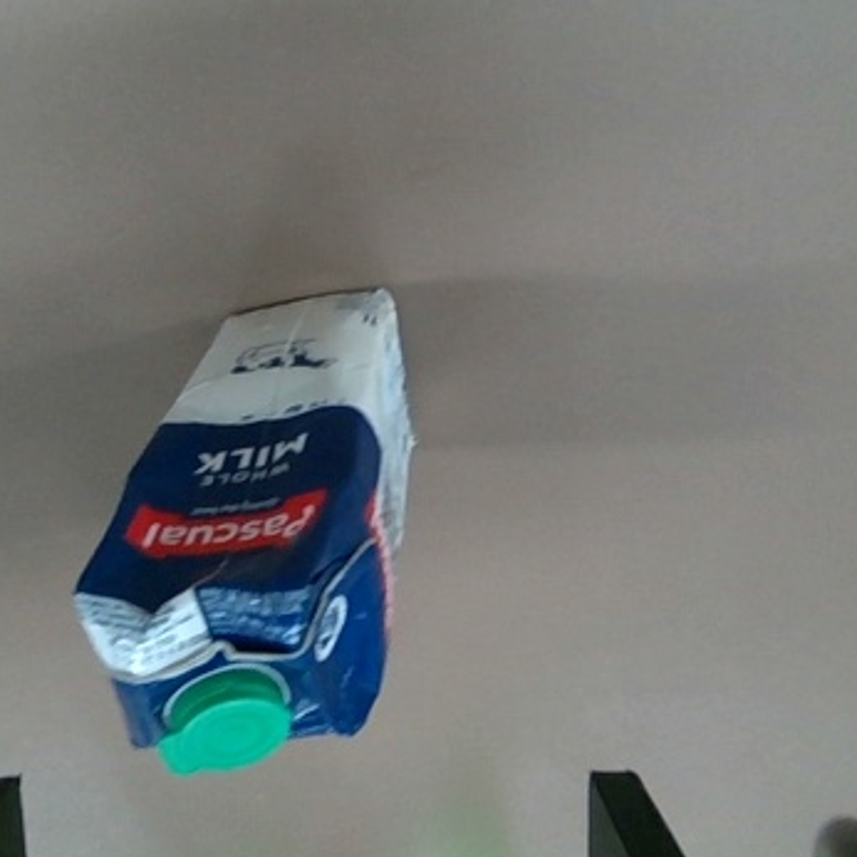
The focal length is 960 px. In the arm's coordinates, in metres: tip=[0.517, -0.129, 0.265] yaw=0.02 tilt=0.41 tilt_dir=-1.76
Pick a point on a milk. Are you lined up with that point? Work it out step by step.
Milk: at (263, 551)
Spot straight below the gripper: (394, 262)
Offset right in the image ≈ -0.023 m
Offset up in the image ≈ -0.016 m
Image right, in the arm's axes = (cos(yaw), sin(yaw)) = (cos(0.02), sin(0.02)) = (1.000, 0.020)
Image up, in the arm's axes = (-sin(yaw), cos(yaw)) = (-0.020, 1.000)
Move = offset right · image right + offset up · image up = -0.023 · (1.000, 0.020) + (-0.016) · (-0.020, 1.000) = (-0.023, -0.016) m
New position = tip + move = (0.517, -0.129) + (-0.023, -0.016) = (0.494, -0.145) m
Distance to move = √((-0.023)² + (-0.016)²) = 0.028 m
Lined up (within 0.02 m)? 0.028 ≥ 0.02, so no
